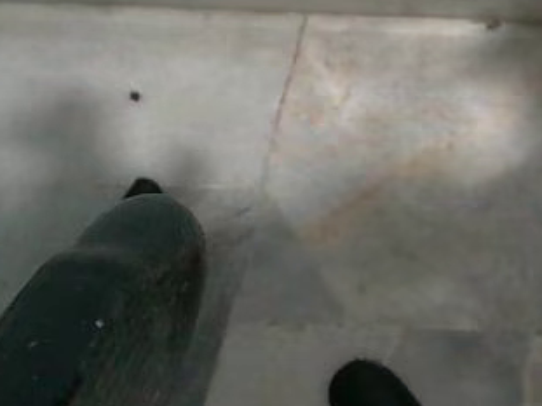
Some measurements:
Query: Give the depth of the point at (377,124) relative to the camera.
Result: 67.6 centimeters
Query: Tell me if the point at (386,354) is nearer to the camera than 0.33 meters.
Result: No
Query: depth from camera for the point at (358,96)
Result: 68.1 centimeters
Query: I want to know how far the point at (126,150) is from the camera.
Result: 70.8 centimeters
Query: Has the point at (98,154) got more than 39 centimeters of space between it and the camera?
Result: Yes
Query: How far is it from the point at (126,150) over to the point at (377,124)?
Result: 24.3 centimeters
